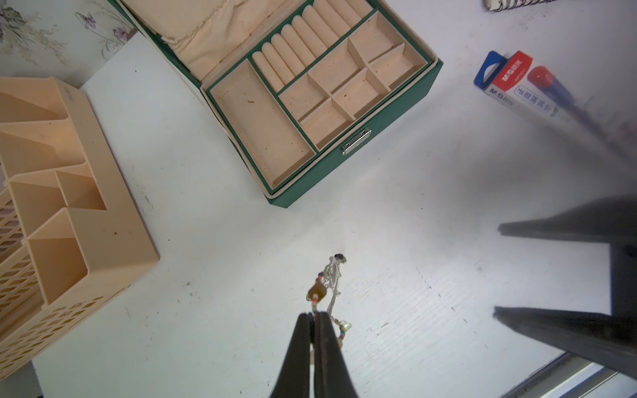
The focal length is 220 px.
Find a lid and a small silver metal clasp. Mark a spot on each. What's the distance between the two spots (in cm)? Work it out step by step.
Lid: pixel (206, 29), depth: about 25.6 cm
Small silver metal clasp: pixel (352, 144), depth: about 25.0 cm
Gap in the image plane: about 20.8 cm
Depth gap = 25.6 - 25.0 = 0.6 cm
Straight-line distance = sqrt(gap in the image plane^2 + depth gap^2) = sqrt(20.8^2 + 0.6^2) = 20.8 cm
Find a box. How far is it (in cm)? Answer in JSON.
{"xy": [330, 69], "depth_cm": 26.4}
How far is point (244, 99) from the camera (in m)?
0.278
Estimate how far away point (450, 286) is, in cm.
25.8
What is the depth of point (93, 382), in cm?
32.9
